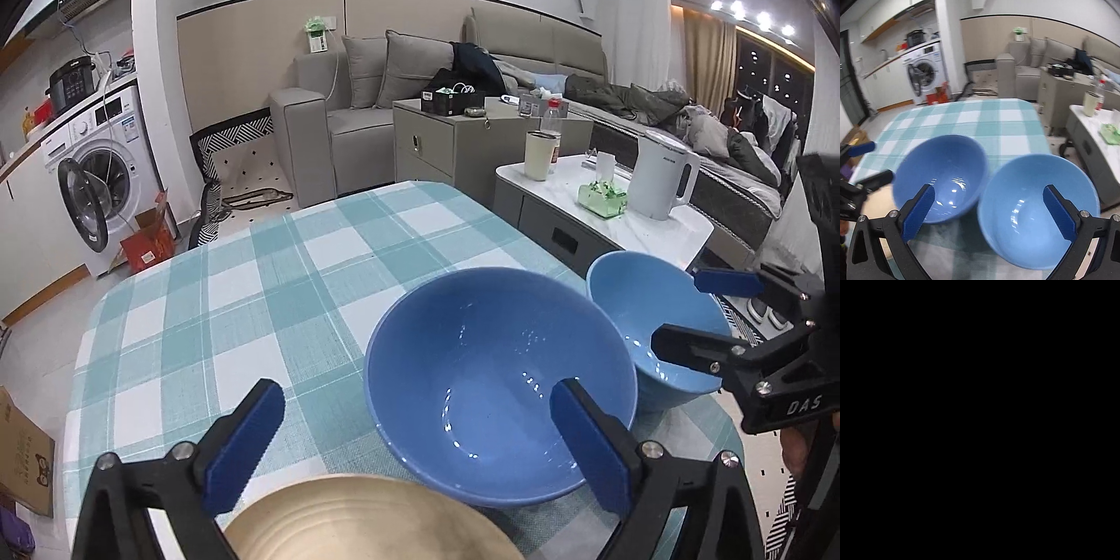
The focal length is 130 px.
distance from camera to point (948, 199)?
Approximately 0.231 metres.
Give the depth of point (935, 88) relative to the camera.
Approximately 1.607 metres.
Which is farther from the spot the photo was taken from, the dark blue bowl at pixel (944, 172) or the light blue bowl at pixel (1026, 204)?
The dark blue bowl.
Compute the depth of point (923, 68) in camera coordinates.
Approximately 1.442 metres.
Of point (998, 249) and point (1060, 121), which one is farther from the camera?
Point (1060, 121).
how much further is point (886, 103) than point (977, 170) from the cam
Approximately 1.780 metres.
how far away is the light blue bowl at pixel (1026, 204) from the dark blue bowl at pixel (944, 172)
Approximately 0.169 metres.
